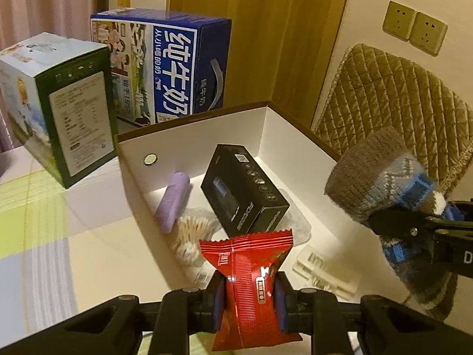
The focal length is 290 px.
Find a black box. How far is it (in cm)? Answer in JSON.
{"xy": [242, 196], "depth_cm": 35.5}
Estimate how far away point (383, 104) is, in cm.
64.2
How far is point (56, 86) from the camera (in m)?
0.30
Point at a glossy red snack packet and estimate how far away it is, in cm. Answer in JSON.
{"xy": [249, 261], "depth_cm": 14.7}
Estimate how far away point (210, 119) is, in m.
0.40
